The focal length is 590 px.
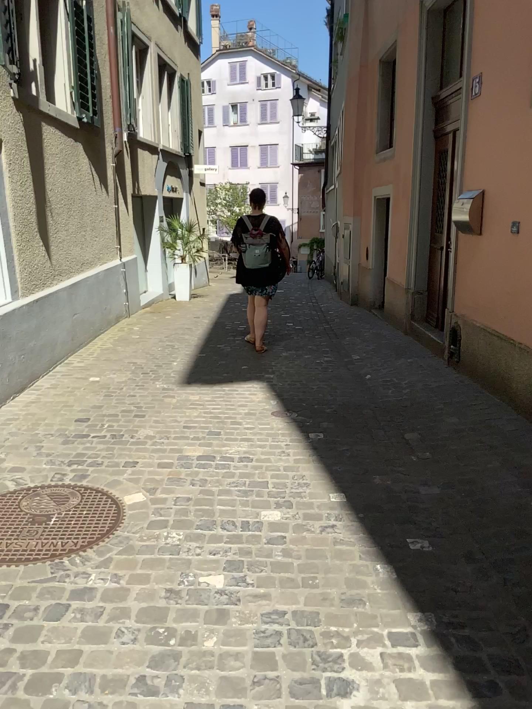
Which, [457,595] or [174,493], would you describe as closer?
[457,595]

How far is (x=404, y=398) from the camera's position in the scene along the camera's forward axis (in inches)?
173

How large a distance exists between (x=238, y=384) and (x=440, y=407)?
1.57m

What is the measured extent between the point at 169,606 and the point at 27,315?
3.01 m

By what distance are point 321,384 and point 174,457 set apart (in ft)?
6.05

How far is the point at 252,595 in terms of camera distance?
2.07 m

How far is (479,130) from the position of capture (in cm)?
447

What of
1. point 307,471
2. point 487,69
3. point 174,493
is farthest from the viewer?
point 487,69

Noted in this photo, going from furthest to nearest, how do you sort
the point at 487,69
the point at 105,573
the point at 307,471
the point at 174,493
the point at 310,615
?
1. the point at 487,69
2. the point at 307,471
3. the point at 174,493
4. the point at 105,573
5. the point at 310,615

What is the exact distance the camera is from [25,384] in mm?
4348

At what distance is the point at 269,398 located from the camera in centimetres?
439

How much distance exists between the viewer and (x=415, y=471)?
10.3 ft

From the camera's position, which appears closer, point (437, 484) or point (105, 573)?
point (105, 573)

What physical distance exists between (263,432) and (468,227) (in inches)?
94.4

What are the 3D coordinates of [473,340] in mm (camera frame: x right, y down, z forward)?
(1609, -92, 4598)

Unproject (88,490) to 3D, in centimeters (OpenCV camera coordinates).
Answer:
(-86, 67, 285)

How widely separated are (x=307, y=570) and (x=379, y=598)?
0.29 m

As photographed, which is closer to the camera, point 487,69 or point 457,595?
point 457,595

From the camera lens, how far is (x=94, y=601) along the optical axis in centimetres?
201

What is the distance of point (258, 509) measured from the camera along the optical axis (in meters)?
2.69

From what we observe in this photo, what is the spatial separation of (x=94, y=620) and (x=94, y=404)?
2.34m

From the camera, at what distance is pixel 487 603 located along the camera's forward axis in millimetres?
2057

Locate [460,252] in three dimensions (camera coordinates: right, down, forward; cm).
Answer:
(159, -83, 486)
